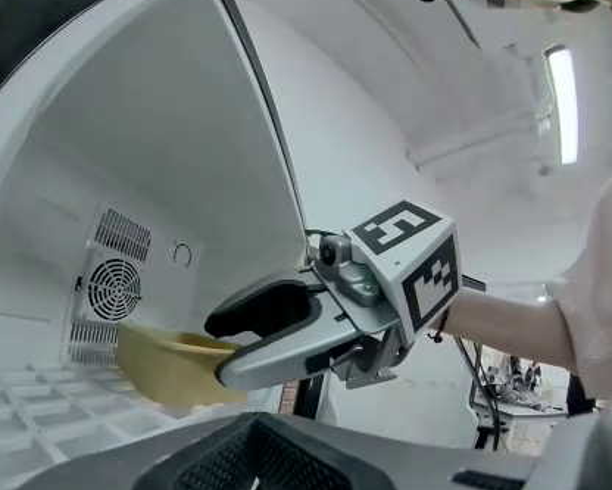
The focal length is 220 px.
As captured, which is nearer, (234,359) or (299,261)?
(234,359)

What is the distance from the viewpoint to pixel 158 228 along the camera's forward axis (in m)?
0.30

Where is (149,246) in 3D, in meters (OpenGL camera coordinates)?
(-0.230, 0.007, -0.281)

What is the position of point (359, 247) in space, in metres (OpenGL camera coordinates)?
(0.039, -0.002, -0.166)

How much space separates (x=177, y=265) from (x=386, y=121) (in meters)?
2.25

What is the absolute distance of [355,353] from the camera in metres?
0.15

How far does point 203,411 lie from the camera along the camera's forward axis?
0.12m

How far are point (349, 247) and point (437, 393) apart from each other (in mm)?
409

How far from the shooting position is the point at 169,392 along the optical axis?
0.355 feet

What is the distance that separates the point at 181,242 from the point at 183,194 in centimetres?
11.8

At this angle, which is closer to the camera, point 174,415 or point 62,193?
point 174,415

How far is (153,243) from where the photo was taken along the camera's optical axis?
0.950 ft

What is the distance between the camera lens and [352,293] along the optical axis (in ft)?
0.52

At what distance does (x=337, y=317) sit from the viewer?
152mm

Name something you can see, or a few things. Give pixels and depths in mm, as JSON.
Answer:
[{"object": "container", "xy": [166, 359], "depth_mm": 114}]

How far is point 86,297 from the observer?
0.550ft

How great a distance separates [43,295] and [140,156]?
18.3cm

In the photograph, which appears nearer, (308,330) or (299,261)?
(308,330)
